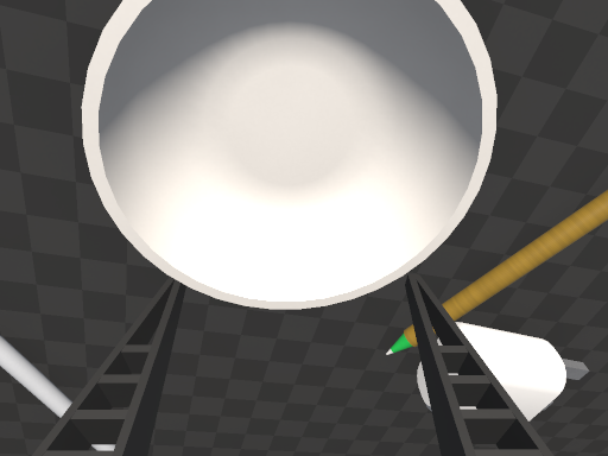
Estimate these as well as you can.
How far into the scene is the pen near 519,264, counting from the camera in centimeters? Approx. 13.7 cm
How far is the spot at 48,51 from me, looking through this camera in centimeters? Approx. 9.5 cm
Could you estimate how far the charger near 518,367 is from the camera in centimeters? Approx. 14.6 cm
